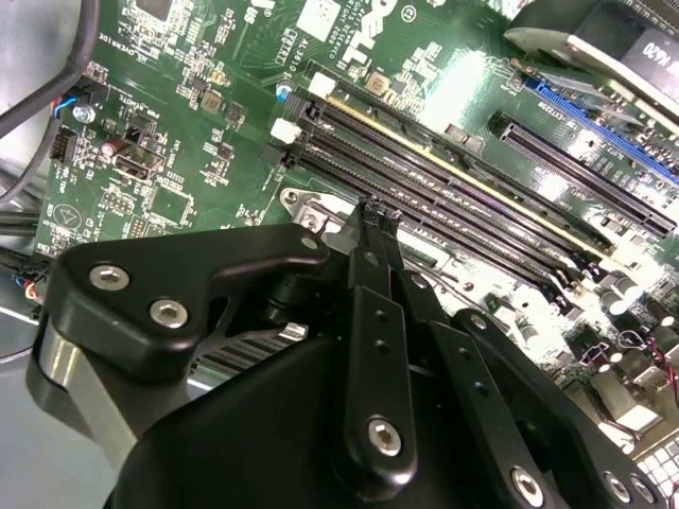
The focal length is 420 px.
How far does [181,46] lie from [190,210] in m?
0.066

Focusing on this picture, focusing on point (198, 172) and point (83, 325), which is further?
point (198, 172)

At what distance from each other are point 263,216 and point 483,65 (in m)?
0.107

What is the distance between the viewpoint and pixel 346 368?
7.8 cm

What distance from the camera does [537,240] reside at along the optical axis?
0.185 m

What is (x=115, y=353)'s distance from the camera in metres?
0.069

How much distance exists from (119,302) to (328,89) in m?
0.101

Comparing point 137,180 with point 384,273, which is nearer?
point 384,273

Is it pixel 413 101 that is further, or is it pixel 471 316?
pixel 413 101

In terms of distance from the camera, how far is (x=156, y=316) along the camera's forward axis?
70 millimetres

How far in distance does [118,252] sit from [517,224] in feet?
0.514

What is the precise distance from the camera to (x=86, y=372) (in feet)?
0.228

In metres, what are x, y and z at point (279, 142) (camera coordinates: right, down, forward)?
(-0.022, -0.040, 0.155)

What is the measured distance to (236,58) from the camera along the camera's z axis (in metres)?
0.155

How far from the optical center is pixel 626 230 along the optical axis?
0.186 m

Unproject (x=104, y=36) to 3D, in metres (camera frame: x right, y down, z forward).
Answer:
(-0.085, -0.078, 0.152)

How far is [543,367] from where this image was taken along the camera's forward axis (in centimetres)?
22.7
